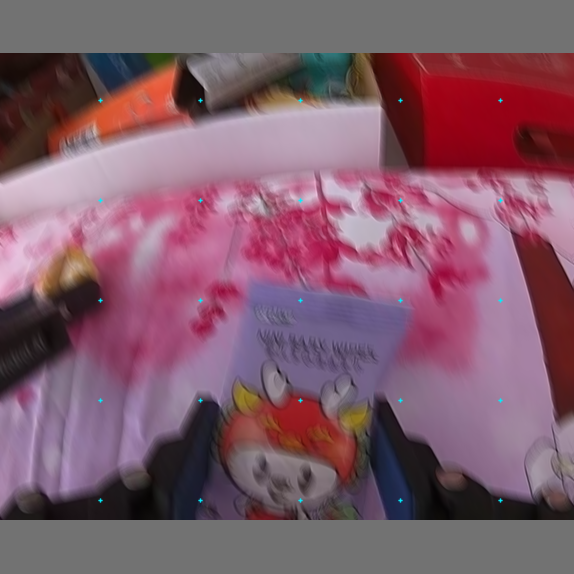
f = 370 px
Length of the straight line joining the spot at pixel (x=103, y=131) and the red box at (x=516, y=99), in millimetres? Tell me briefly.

~363 mm

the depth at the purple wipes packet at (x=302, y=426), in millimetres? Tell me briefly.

The purple wipes packet at (x=302, y=426) sits about 106 mm away.

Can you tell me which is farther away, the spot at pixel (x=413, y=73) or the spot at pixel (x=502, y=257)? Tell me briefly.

The spot at pixel (x=413, y=73) is farther.

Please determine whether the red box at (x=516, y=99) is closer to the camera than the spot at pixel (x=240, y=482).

no

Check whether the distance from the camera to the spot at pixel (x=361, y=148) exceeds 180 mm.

yes

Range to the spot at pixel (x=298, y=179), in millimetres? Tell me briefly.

Around 256 mm.

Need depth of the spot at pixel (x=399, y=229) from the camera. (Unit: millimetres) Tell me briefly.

Estimated at 205 mm.

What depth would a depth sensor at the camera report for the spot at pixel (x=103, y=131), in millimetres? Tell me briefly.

That's 278 mm.

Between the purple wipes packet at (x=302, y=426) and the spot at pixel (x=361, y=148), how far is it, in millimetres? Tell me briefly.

~209 mm

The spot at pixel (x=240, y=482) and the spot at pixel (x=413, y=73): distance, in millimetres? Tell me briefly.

That's roughly 331 mm.

